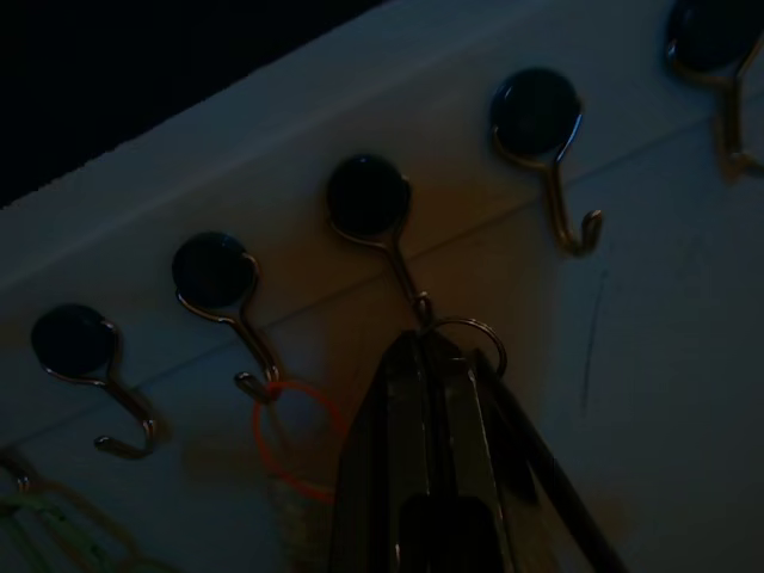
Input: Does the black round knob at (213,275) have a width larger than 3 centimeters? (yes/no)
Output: No.
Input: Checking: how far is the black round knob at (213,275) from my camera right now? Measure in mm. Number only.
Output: 110
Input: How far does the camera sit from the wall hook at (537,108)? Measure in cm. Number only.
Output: 10
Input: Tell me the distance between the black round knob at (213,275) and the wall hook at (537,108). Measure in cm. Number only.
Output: 8
